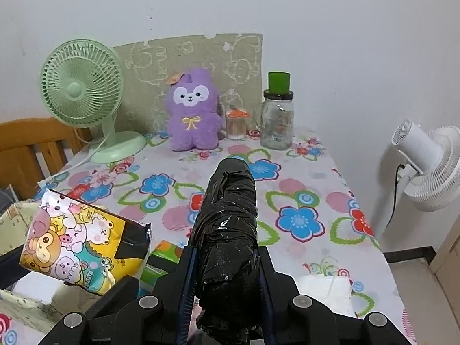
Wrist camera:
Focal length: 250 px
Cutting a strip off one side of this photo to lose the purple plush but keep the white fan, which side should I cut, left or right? left
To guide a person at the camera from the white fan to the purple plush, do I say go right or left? left
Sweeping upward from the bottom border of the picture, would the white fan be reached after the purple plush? no
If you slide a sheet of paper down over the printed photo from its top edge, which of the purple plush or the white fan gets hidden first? the purple plush
